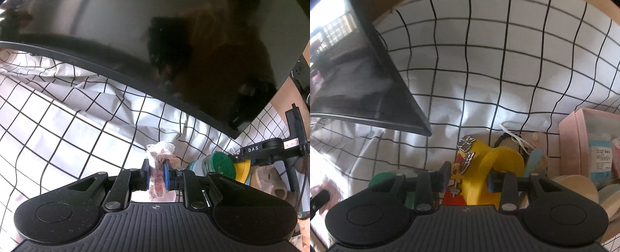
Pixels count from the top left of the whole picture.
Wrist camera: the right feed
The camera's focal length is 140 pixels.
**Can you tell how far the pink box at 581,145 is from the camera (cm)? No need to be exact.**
~15 cm

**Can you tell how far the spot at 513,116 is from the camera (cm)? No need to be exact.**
~19 cm

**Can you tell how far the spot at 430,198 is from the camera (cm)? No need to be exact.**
~6 cm

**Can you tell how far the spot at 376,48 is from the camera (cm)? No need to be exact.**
~7 cm

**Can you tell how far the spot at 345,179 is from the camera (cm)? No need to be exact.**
~16 cm

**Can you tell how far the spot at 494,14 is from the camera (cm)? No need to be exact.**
~13 cm

